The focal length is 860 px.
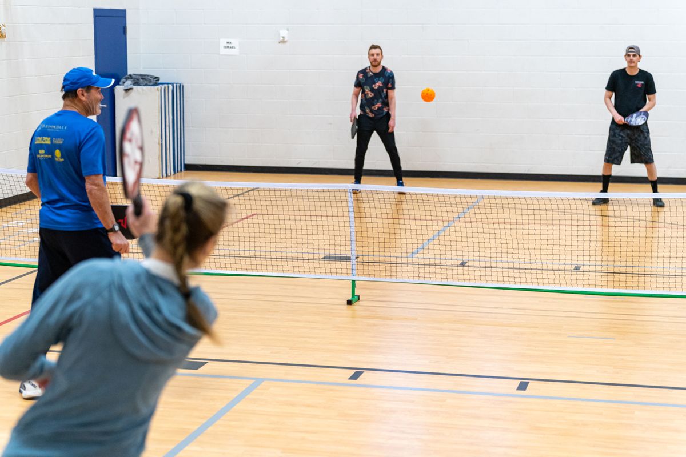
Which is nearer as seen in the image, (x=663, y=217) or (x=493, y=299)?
(x=493, y=299)

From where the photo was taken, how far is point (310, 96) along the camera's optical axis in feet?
47.9

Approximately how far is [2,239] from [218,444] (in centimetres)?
624

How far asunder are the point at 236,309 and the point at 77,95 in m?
2.84

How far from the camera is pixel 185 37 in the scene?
1480cm

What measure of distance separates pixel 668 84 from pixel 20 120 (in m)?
9.73

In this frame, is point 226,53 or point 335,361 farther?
point 226,53

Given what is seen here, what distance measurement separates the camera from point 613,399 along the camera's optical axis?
5.08m

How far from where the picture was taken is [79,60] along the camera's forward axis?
44.0 ft

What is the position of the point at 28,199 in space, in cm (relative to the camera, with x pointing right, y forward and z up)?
(-453, 1241, 42)

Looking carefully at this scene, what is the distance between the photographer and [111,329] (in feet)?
6.25

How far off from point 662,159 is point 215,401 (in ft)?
34.9

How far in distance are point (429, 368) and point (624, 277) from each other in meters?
3.16

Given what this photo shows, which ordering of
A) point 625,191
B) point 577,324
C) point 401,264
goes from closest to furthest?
point 577,324 < point 401,264 < point 625,191

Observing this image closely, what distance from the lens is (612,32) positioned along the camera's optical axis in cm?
1342

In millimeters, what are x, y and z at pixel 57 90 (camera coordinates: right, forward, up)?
(-4298, 12953, 2078)

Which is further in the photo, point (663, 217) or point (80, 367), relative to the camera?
point (663, 217)

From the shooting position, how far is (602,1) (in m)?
13.4

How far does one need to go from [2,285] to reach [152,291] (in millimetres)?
6422

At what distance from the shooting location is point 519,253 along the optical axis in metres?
8.98

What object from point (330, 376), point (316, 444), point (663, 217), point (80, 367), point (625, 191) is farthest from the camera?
point (625, 191)

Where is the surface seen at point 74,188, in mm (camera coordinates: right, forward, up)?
(-1453, 4660, 215)

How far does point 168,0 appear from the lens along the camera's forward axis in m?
14.7
